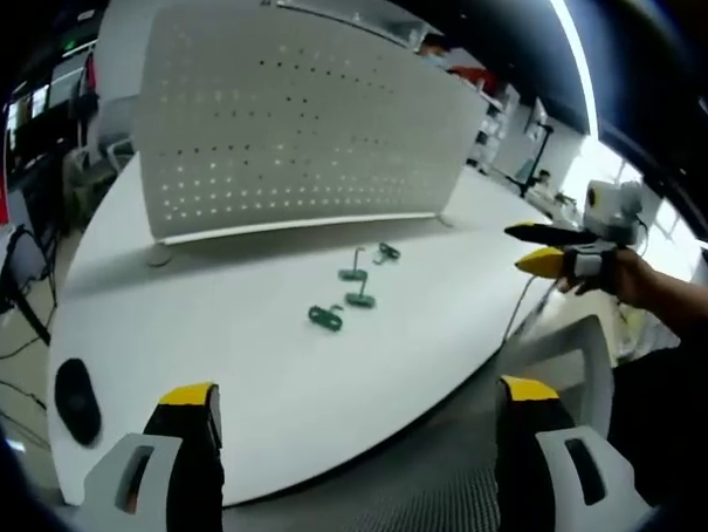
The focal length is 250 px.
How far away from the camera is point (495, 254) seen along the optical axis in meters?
0.608

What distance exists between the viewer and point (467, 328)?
1.189ft

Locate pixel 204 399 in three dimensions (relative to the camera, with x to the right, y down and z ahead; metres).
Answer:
(-0.062, 0.055, 0.078)

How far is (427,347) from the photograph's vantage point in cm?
31.6

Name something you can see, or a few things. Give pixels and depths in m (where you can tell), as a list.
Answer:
- black mouse (77, 402)
- mounting plate (293, 128): 0.329 m
- white table (212, 345): 0.238 m

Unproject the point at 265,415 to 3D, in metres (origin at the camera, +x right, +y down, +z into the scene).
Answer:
(-0.087, 0.145, 0.200)

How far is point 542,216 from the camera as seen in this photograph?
1435mm

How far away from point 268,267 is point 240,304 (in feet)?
0.264

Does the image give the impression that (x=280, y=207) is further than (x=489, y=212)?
No

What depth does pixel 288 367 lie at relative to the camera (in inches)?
9.78

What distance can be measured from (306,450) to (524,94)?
5.686 meters

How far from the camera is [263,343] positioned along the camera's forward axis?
0.261 metres

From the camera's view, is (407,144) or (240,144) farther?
(407,144)

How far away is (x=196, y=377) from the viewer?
0.203 meters

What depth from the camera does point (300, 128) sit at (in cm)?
33.4

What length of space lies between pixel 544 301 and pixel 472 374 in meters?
0.394

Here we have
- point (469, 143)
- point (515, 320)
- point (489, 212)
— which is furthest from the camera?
point (489, 212)

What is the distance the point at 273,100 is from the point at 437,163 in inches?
16.03
